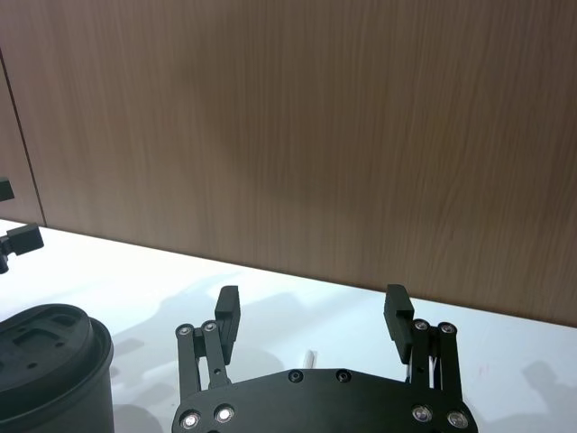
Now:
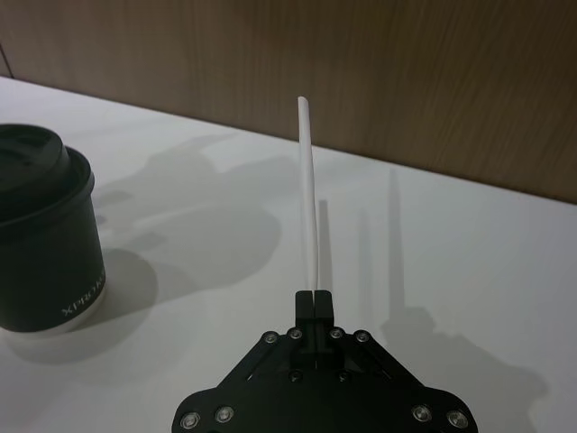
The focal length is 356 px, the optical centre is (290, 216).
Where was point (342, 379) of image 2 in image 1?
on the gripper
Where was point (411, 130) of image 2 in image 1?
[401, 263]
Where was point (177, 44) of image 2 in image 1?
[189, 198]
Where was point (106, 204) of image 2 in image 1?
[120, 354]
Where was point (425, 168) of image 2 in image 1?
[419, 296]
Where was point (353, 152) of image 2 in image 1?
[351, 283]
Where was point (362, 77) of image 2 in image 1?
[351, 220]
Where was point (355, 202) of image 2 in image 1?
[355, 338]
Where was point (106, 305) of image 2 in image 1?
out of view
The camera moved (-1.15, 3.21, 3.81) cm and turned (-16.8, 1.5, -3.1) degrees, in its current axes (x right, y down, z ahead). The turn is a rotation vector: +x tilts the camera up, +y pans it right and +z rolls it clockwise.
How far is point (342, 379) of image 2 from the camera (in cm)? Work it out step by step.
Same point in image 1: it moves with the camera, so can't triangulate
Estimated depth ≈ 11.4 cm
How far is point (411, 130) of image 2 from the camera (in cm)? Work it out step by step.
Same point in image 1: (401, 263)
Lens distortion: small
With the camera's turn undone = (401, 263) rotated by (16.8, -1.5, 3.1) degrees = (391, 164)
Shift in y = 164 - 130 = 34 px
Pixels from centre = 164 - 216 = -52 px
Depth = (focal length * move down - pixels from centre * move ahead) / shift = (356 * 3.21 - (-52) * 3.81) / 34 = (1142.76 - (-198.12)) / 34 = 1340.88 / 34 = 39.4 cm
